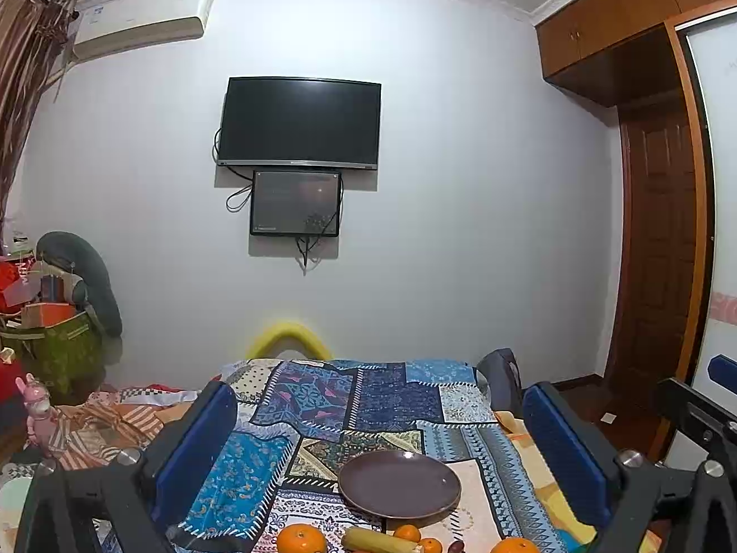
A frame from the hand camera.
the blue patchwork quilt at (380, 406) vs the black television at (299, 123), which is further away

The black television is deeper.

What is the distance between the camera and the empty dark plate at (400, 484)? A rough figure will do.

Its depth is about 50 cm.

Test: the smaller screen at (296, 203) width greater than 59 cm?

No.

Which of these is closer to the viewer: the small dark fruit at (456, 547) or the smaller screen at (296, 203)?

The small dark fruit, I think.

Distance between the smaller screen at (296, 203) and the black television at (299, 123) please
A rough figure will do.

I'd say 37 cm.

